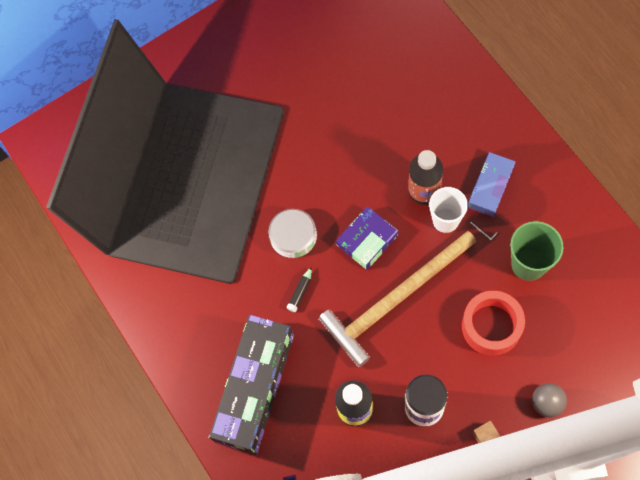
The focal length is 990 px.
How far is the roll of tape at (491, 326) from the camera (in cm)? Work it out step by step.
True size: about 11.0 cm
Opposite edges: (483, 353), (503, 293)
Size in the image = sqrt((503 - 483)^2 + (353 - 293)^2) = 63 px
Distance = focal length * true size / size in the image = 990 * 11.0 / 63 = 172.9 cm
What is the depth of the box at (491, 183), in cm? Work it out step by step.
True size: about 11.1 cm
Opposite edges: (480, 211), (502, 157)
Size in the image = sqrt((502 - 480)^2 + (211 - 157)^2) = 58 px
Distance = focal length * true size / size in the image = 990 * 11.1 / 58 = 189.5 cm
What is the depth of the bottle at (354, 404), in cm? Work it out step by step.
True size: about 5.8 cm
Opposite edges: (336, 404), (372, 404)
Size in the image = 372 - 336 = 36 px
Distance = focal length * true size / size in the image = 990 * 5.8 / 36 = 159.5 cm
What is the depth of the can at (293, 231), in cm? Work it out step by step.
True size: about 8.8 cm
Opposite edges: (293, 209), (293, 257)
Size in the image = 257 - 209 = 48 px
Distance = focal length * true size / size in the image = 990 * 8.8 / 48 = 181.5 cm
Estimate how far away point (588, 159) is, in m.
2.818
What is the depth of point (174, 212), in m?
1.821
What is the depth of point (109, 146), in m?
1.749
